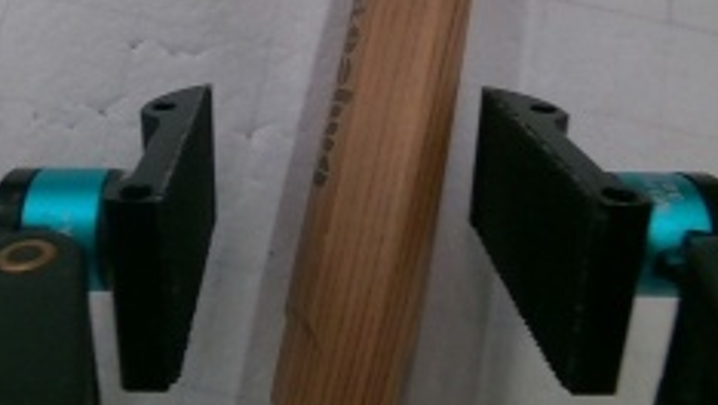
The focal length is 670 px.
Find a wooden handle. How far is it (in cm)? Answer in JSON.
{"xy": [385, 121], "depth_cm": 9.5}
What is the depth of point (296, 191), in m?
0.115
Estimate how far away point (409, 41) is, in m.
0.098
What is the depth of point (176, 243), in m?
0.075
